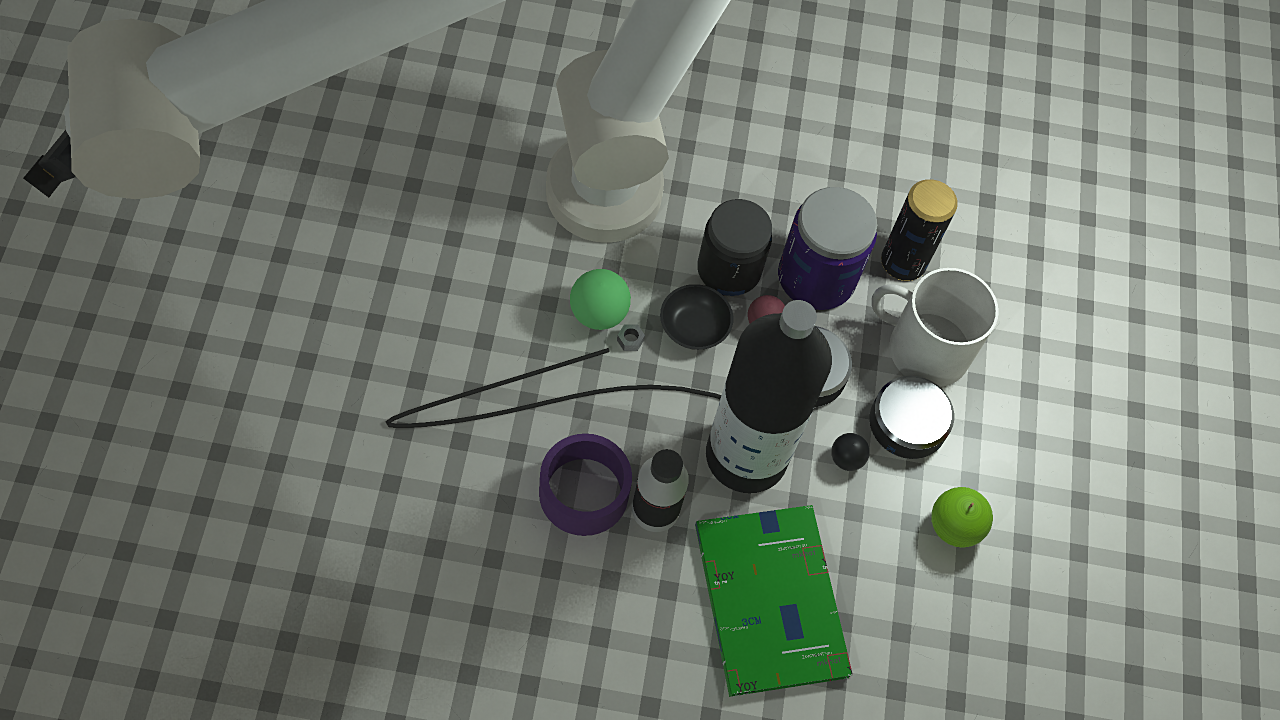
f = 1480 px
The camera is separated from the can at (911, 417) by 1.6 m.
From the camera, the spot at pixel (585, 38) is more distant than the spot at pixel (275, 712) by 0.4 m.
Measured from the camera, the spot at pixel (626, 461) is 1.5 m away.
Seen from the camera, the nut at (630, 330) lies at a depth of 1.6 m.
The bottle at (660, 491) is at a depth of 1.4 m.
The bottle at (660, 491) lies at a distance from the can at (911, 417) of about 0.3 m.
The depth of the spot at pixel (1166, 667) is 1.5 m.
